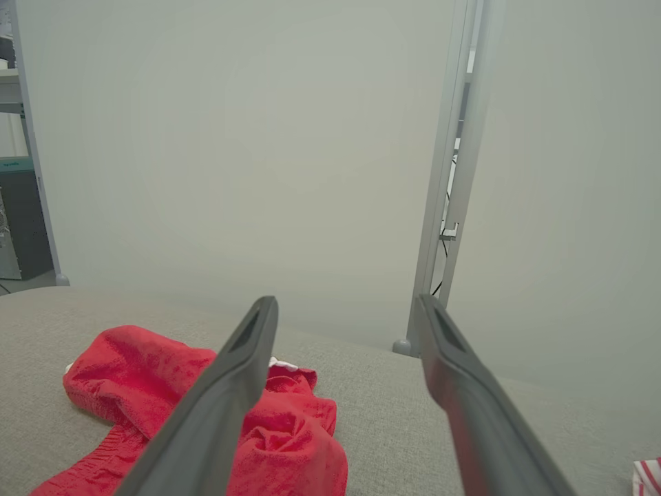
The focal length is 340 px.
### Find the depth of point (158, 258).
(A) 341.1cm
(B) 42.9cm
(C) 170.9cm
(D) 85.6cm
D

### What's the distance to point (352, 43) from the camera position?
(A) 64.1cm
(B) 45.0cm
A

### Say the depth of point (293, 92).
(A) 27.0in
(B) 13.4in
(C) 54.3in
A

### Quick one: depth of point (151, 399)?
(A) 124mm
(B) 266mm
B

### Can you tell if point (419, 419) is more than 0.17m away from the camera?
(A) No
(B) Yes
B

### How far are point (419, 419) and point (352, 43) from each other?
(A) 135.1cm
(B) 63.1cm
B

